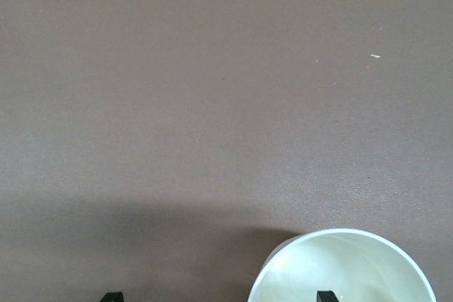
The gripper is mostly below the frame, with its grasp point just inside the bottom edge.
Q: Left/right offset of the white cup with respect to the end effector?
A: Right 9.1 centimetres.
Q: What is the forward (approach-axis) distance from the jaw tips to the white cup?
A: 1.9 centimetres.
